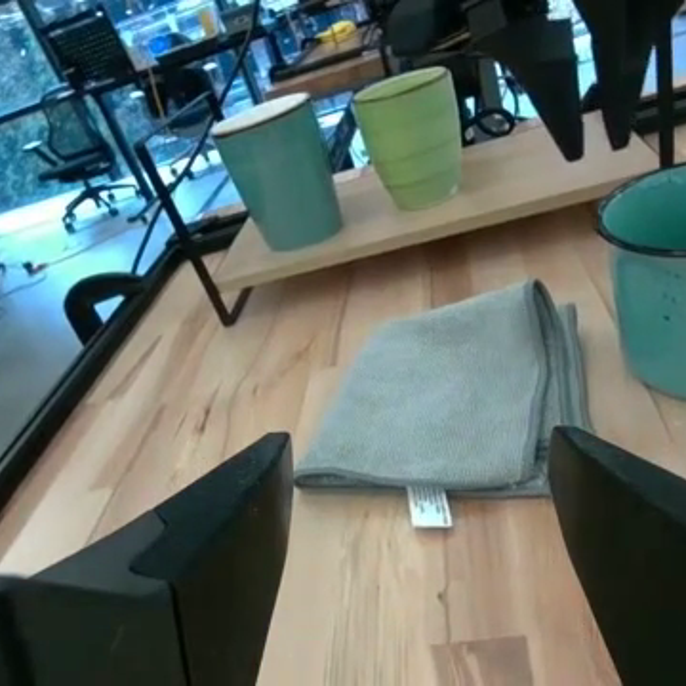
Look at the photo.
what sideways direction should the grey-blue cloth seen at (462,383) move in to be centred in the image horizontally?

left

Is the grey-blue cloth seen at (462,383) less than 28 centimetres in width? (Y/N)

Y

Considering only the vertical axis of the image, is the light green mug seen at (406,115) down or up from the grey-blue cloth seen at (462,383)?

up

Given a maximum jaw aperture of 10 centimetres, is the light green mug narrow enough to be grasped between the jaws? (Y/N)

Y

